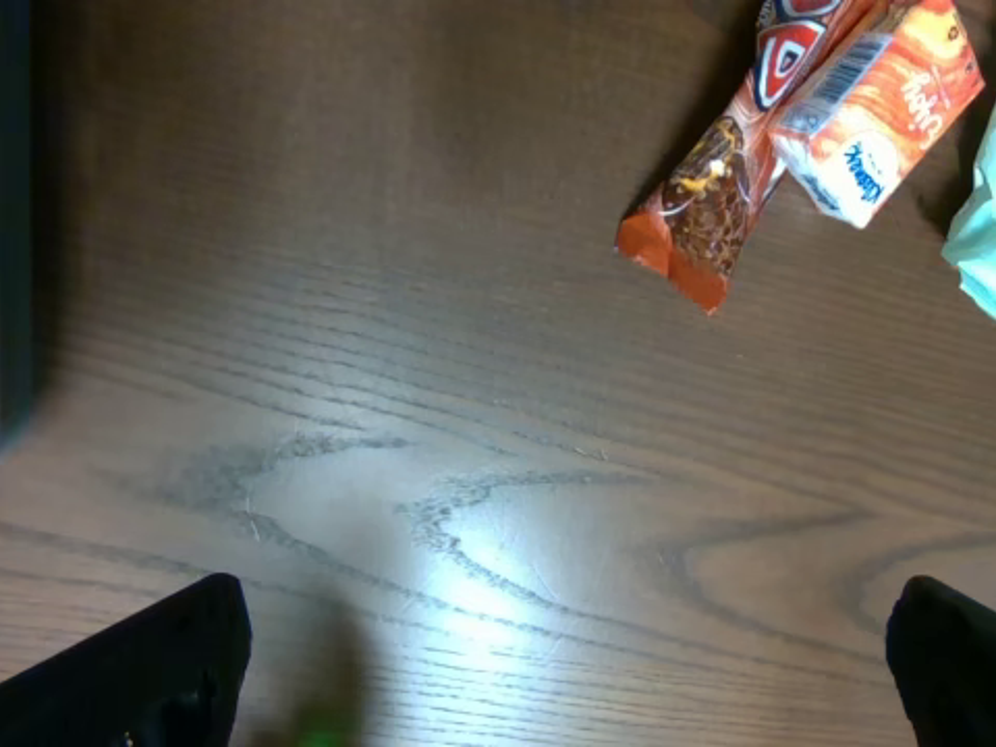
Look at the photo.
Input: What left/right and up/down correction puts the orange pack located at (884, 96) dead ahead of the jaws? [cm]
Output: 11.2 cm right, then 5.7 cm up
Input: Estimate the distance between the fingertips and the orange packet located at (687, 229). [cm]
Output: about 18.4 cm
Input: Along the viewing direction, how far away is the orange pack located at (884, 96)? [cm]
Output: about 23.3 cm
